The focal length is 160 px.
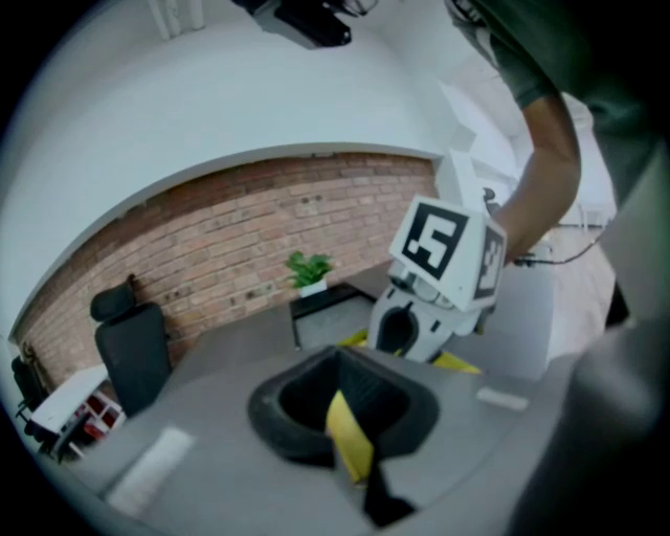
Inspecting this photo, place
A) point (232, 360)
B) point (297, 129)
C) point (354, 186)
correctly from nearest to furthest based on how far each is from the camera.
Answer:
point (232, 360)
point (297, 129)
point (354, 186)

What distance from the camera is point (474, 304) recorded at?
3.42 inches

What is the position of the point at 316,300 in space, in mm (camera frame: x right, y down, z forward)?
(-54, 84, 410)

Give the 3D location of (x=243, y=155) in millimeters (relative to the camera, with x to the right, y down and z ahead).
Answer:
(-343, -417, 456)

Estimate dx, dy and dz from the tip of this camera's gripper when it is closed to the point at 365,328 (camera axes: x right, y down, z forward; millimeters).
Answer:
(44, 54, 165)

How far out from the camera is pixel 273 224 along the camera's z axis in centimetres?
62.2

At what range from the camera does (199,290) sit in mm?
524

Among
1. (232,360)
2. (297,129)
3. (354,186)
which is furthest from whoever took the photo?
(354,186)

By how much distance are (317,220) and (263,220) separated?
23.6 cm

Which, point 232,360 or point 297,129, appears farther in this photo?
point 297,129

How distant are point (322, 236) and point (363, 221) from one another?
0.24 meters

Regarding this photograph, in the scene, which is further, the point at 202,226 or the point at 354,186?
the point at 354,186

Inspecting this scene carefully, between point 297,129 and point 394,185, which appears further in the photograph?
point 394,185

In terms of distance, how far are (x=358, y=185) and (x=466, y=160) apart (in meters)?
1.06

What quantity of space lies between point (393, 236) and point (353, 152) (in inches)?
20.16

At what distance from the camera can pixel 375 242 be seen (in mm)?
830

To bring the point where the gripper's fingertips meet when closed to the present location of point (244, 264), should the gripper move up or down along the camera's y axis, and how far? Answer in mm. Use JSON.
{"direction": "up", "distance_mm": 74}

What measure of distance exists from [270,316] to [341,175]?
2.353ft

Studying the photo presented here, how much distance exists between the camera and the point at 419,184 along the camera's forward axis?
95.2 cm

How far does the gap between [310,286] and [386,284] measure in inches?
10.89

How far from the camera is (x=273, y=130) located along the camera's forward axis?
0.46 m

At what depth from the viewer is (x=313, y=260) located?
1.648ft

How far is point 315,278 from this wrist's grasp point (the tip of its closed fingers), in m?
0.40

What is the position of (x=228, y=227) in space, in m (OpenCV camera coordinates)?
(-0.433, -0.167, 0.552)

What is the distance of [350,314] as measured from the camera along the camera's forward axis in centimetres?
32.8

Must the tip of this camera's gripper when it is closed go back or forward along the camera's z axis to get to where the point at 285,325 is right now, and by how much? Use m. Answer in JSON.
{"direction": "forward", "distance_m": 0.374}

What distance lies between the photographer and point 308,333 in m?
0.29
